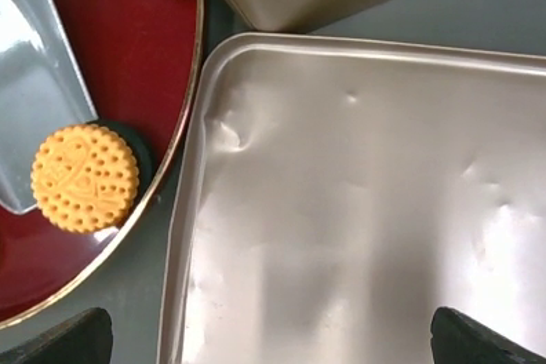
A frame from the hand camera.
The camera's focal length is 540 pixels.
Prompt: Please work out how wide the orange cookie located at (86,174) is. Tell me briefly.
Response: 48mm

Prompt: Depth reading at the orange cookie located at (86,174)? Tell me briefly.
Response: About 237mm from the camera.

